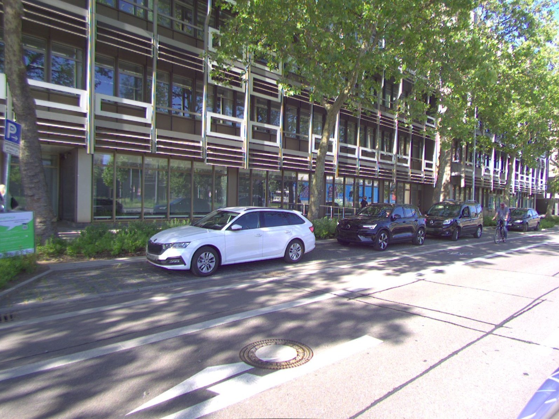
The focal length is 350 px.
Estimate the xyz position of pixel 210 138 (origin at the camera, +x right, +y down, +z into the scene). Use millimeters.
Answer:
(-3382, -3358, 17112)

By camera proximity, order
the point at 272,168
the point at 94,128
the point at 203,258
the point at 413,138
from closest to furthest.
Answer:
the point at 203,258 → the point at 94,128 → the point at 272,168 → the point at 413,138

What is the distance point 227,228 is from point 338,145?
16.8 metres

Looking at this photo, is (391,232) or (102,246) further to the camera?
(391,232)

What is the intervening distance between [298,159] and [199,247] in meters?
15.7

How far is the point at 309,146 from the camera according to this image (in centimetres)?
2176

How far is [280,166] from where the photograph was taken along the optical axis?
2140cm

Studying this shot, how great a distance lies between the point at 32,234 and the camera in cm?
845

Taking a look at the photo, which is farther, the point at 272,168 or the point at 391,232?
the point at 272,168

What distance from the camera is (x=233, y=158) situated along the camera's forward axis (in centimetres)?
1813

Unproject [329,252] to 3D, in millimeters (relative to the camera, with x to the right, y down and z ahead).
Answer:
(1617, 1320, 11111)

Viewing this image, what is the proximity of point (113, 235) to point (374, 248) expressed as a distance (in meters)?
8.55

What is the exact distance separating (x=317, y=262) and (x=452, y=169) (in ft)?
90.1

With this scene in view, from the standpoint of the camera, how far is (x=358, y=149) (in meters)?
25.0

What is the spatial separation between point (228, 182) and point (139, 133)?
5274mm

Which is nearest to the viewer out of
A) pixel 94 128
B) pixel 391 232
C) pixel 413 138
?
pixel 391 232

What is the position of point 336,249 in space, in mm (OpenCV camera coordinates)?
(1965, 1300, 11877)

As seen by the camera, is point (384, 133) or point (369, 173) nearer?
point (369, 173)

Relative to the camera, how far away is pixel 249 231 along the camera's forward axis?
330 inches

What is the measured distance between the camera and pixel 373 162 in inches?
1032

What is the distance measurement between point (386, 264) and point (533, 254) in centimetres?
581

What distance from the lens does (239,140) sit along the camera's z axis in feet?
62.6

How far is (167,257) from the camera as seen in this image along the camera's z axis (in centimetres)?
740
